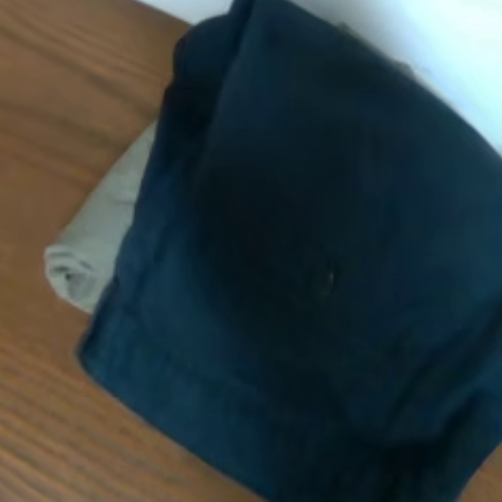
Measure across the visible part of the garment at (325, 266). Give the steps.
True size ≈ 25.0 cm
Opposite edges: (199, 456), (437, 99)
Size in pixels = √((437 - 199)² + (456 - 99)²) = 429 px
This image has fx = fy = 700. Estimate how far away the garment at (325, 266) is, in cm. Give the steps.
Depth = focal length · true size / size in pixels = 700 · 25.0 / 429 = 40.8 cm
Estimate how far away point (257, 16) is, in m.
0.43
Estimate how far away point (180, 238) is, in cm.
39.4
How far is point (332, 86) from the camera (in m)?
0.42
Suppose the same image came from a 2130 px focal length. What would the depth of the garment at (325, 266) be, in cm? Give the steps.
Depth = focal length · true size / size in pixels = 2130 · 25.0 / 429 = 124.1 cm
